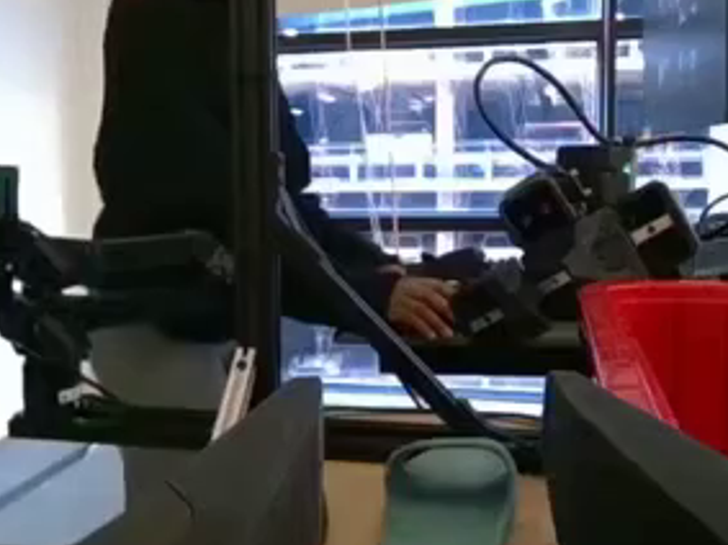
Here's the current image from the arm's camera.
Operator: camera to pixel (34, 304) distance pls
(in cm) Round it.
Robot: 89
Operator: Quick one: depth of pixel (253, 137)? (in cm) Round it.
Robot: 76
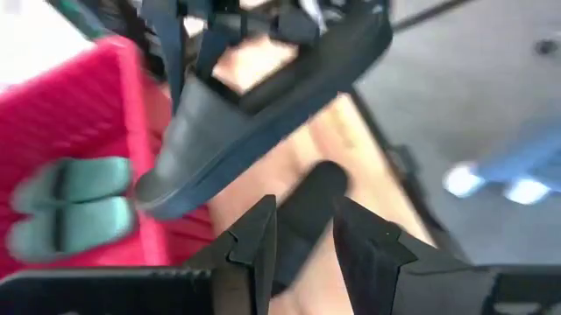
Operator: camera to pixel (60, 257) distance pls
(in cm) Round it.
Robot: 52
Operator: Quick one: depth of pixel (536, 68)? (in cm) Round it.
Robot: 148
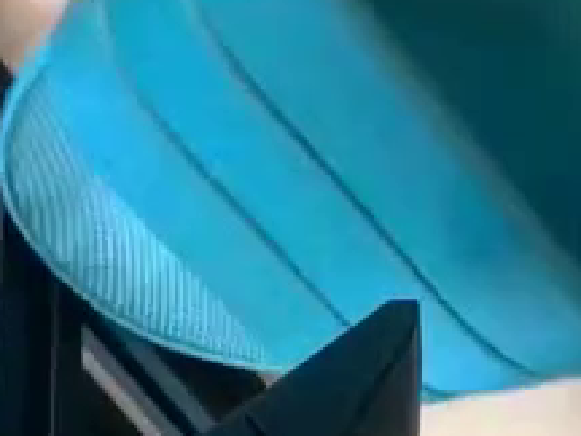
Operator: camera to pixel (550, 44) distance pls
(in cm) Round it.
Robot: 15
Operator: Quick one: depth of pixel (474, 173)? (in cm) Round it.
Robot: 12
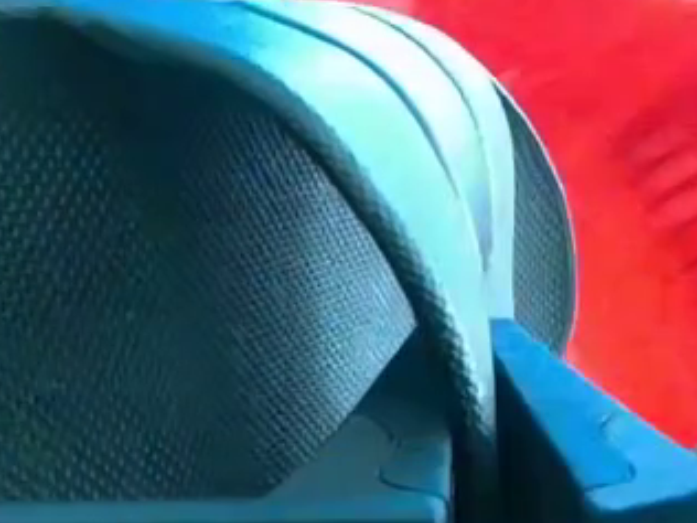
Operator: camera to pixel (14, 294) distance pls
(in cm) Round it.
Robot: 13
Operator: Quick one: depth of pixel (347, 477)? (in cm) Round it.
Robot: 6
